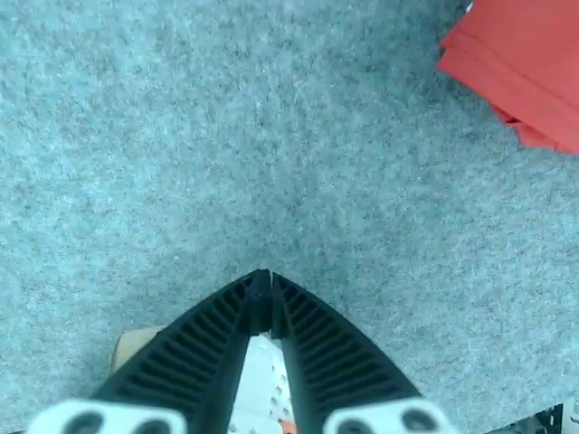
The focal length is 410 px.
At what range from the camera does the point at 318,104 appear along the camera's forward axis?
7.67 inches

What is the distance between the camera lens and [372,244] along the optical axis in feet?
0.716

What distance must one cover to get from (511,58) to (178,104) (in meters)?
0.146

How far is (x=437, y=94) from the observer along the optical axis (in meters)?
0.194

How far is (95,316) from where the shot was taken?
9.40 inches

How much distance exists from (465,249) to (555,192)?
0.053 meters

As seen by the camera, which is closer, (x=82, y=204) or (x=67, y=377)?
(x=82, y=204)

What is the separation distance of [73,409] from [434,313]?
0.200 m

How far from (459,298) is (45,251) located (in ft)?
0.754

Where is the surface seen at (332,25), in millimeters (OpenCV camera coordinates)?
(15, -86, 183)

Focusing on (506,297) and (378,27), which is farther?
(506,297)

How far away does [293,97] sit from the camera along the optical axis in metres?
0.194

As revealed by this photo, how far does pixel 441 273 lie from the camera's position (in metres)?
0.224

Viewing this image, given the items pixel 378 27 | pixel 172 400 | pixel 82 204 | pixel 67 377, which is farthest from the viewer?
pixel 67 377

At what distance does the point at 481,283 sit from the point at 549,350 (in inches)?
2.54

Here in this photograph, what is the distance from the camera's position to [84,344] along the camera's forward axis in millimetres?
246

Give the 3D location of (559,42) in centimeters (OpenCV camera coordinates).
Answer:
(10.5, -7.0, 16.4)

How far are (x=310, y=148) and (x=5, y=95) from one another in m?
0.148

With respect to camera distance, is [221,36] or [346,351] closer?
[346,351]

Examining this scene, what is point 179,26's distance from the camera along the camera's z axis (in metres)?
0.183

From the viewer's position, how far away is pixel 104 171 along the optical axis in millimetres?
207

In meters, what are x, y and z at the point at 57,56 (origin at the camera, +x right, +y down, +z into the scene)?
(-0.111, -0.074, 0.188)

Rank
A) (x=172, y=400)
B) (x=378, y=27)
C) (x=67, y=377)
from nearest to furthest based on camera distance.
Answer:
(x=172, y=400) < (x=378, y=27) < (x=67, y=377)
